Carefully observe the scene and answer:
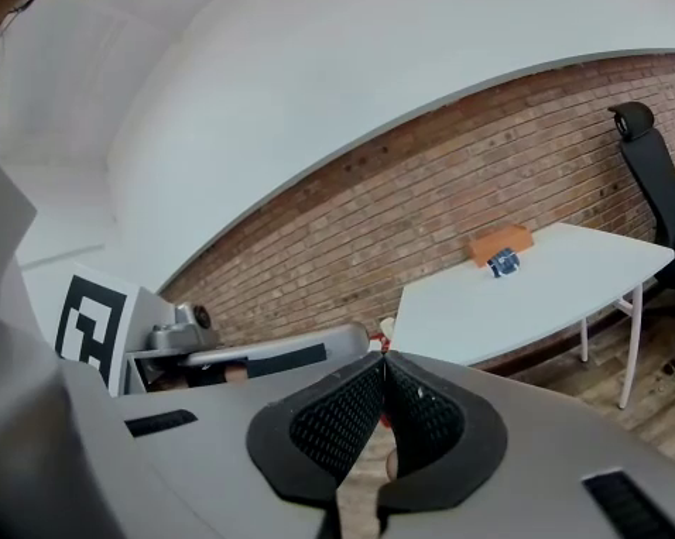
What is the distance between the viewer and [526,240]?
1.996 feet

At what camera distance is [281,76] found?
77.1cm

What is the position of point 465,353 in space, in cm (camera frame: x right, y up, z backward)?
(26.4, -18.7, -39.0)

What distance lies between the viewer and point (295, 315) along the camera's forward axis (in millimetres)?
1311

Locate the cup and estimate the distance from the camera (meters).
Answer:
(502, 261), 0.543 meters

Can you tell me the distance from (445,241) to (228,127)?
1226mm

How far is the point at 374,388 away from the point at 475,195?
0.942m

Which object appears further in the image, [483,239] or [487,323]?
[483,239]

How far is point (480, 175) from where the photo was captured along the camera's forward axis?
2.362ft

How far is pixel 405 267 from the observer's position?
96.8 cm

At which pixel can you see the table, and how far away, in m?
(542,301), 0.360 m

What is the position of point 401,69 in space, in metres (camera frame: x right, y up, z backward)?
(0.213, 0.777, -0.599)

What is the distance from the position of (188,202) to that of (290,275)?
2.577 ft

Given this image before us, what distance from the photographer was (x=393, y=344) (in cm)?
58.4

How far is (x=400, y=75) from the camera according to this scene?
60.9 centimetres

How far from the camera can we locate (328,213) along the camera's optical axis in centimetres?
104.4

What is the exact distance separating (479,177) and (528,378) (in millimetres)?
1104

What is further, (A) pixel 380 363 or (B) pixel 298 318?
(B) pixel 298 318

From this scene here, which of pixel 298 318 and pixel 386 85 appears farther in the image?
pixel 298 318
